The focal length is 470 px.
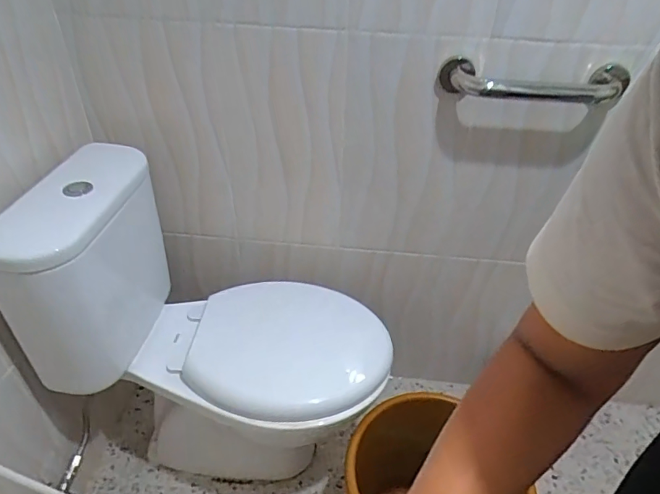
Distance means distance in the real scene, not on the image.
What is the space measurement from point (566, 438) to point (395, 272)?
874 millimetres

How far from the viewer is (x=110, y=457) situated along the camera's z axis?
4.140 feet

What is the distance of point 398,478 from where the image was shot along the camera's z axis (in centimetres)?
117.0

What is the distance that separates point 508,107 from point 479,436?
2.244ft

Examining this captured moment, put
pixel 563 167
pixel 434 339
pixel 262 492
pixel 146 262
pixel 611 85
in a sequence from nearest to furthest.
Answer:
pixel 611 85, pixel 563 167, pixel 146 262, pixel 262 492, pixel 434 339

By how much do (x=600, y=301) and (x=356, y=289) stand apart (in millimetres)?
1023

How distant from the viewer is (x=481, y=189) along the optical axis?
1.02 m

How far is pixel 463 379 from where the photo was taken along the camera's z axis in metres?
1.46

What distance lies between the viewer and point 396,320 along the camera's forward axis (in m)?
1.36

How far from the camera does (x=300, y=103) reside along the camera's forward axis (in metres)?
1.15

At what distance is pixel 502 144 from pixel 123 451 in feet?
4.03

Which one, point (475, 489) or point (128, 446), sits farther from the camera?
point (128, 446)

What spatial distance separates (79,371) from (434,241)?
806 millimetres

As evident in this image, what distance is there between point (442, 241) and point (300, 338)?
0.40 meters

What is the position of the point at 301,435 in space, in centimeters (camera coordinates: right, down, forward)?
(-5.5, 36.9, 92.9)

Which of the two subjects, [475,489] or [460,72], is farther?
[460,72]

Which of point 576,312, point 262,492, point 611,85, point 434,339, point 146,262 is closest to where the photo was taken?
point 576,312

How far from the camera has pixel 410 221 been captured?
112.2cm

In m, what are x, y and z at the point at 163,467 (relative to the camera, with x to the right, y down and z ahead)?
(-0.433, 0.574, 1.231)

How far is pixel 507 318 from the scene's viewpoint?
1356mm

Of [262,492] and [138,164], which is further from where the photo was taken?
[262,492]

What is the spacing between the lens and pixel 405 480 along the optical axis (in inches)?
46.10

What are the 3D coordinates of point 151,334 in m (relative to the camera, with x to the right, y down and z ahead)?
(-0.402, 0.199, 1.069)
